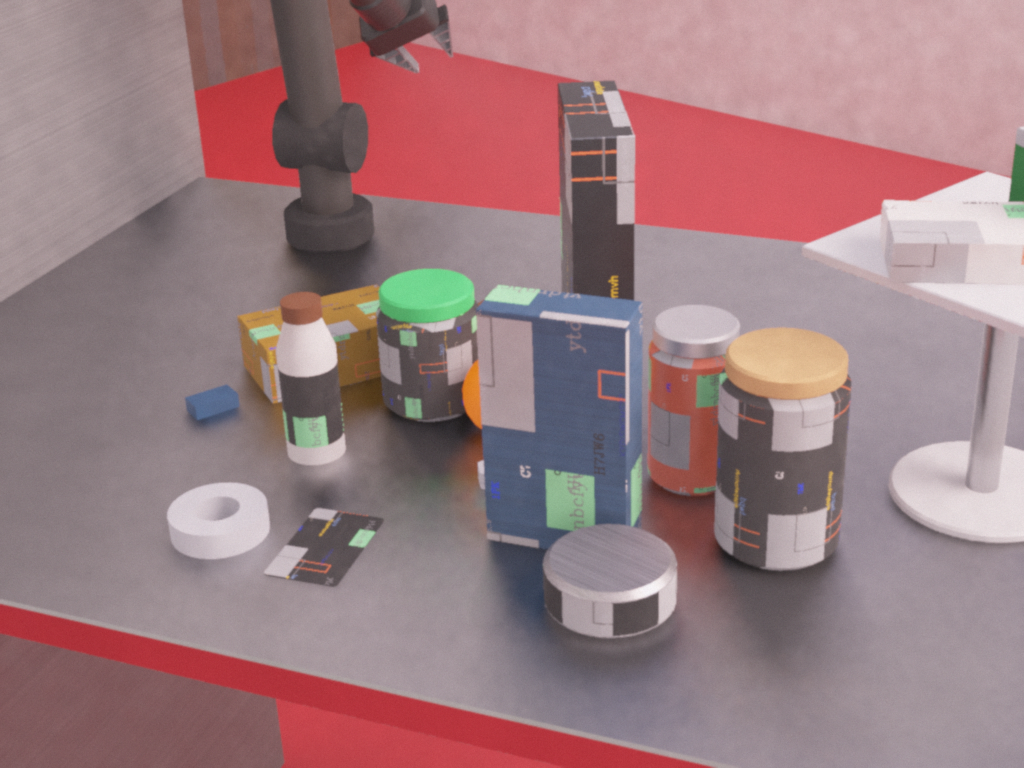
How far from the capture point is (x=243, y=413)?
1.228 m

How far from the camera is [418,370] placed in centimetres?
117.9

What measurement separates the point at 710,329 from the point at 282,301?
0.312 meters

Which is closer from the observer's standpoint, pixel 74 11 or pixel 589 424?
pixel 589 424

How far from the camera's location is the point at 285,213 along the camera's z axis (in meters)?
1.531

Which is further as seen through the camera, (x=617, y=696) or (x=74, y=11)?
(x=74, y=11)

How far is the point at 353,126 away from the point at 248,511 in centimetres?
54.7

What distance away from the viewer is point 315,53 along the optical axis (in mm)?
1431

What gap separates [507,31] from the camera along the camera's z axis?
520.0 centimetres

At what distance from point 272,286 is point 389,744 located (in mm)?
949

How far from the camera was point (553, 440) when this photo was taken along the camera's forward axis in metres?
0.997

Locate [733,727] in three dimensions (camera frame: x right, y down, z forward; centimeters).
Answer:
(12.7, 19.7, 87.3)

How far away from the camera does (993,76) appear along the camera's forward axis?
4.046 m

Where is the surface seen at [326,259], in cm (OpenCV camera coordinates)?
(-18.4, -12.3, 150.6)

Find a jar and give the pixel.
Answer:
[686, 396]

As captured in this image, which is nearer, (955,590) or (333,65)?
(955,590)

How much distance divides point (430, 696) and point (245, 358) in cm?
47.2

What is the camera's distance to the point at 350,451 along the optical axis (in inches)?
45.99

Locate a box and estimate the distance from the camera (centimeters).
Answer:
(596,190), 117.5 centimeters
